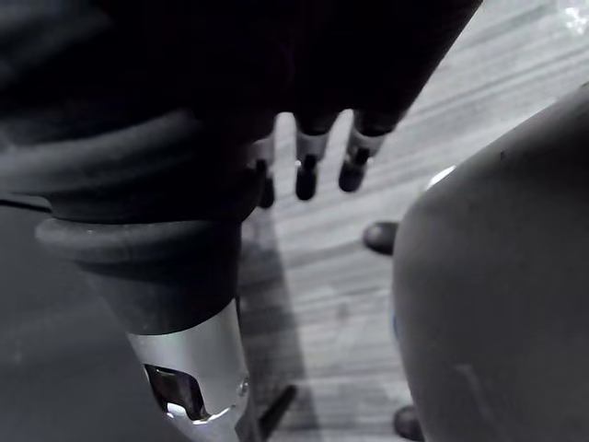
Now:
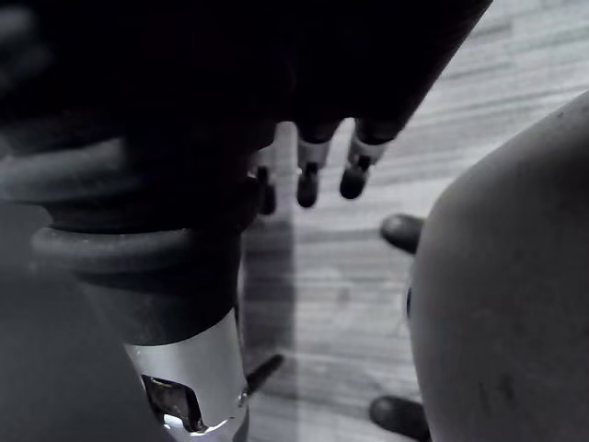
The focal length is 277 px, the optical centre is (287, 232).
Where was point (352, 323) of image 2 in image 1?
[357, 338]
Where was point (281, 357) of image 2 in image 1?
[294, 388]
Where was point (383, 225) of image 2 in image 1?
[365, 235]
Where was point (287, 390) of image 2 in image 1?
[307, 421]
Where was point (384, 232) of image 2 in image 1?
[367, 242]
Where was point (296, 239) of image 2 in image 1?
[287, 265]
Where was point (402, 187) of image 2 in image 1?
[375, 196]
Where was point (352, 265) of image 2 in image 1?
[345, 280]
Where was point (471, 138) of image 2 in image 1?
[427, 140]
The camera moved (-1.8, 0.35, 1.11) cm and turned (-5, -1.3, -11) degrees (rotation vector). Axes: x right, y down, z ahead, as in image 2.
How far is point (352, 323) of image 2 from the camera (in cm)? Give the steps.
Match in image 1: (357, 338)
Lens distortion: small
Without the rotation = (357, 338) rotated by (5, 1.3, 11) degrees = (343, 323)
Disparity in x = 343 - 352 = -9 px, too small to triangulate
Depth ≈ 58.1 cm
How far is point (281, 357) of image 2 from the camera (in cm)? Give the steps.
Match in image 1: (294, 388)
Lens distortion: small
Without the rotation = (294, 388) rotated by (5, 1.3, 11) degrees = (273, 357)
Disparity in x = 273 - 281 = -8 px, too small to triangulate
Depth ≈ 64.3 cm
